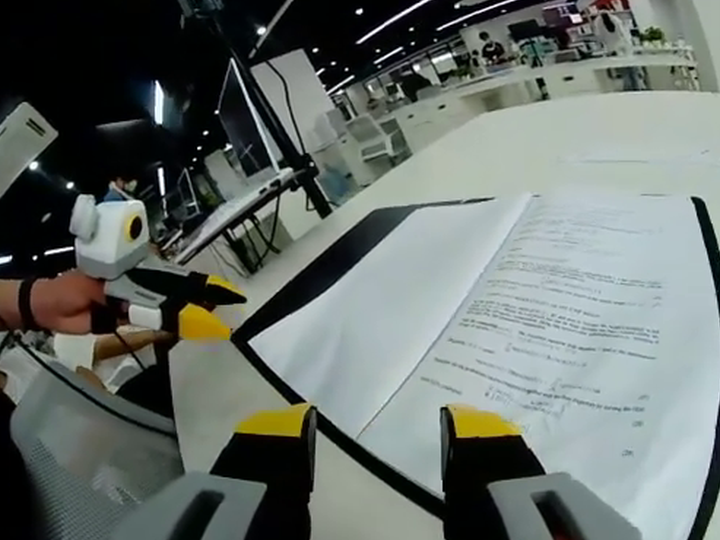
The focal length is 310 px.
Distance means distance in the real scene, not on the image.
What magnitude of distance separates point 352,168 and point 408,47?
3222mm

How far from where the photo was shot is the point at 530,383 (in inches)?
5.43

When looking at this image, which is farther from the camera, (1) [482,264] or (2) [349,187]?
(2) [349,187]

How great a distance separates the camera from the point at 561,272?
0.619ft

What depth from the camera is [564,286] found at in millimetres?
178

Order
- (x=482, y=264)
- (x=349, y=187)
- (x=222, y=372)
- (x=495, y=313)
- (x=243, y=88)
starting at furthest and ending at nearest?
(x=349, y=187) > (x=243, y=88) > (x=222, y=372) > (x=482, y=264) > (x=495, y=313)

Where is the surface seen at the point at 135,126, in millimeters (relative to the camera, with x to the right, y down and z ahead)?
(-1287, -822, 1268)

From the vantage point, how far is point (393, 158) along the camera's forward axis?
3193 mm

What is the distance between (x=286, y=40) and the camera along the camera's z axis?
3.857 m

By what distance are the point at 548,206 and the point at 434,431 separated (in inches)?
9.59

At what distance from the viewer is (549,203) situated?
26.8cm

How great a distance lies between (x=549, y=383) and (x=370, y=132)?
132.43 inches

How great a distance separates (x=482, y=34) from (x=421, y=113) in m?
3.535

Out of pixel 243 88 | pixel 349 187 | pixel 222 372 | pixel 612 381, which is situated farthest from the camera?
pixel 349 187

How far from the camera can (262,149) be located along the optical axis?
522 millimetres

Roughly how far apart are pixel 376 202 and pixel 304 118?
4.182 metres

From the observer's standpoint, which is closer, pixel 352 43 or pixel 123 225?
pixel 123 225

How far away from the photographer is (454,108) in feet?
7.352

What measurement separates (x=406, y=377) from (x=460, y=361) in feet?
0.120

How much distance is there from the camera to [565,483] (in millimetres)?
46

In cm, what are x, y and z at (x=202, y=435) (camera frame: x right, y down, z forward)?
(-15.7, 16.2, 24.4)

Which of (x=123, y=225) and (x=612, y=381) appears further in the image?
(x=123, y=225)

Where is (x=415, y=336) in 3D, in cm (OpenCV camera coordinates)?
(4.0, 4.8, 21.8)
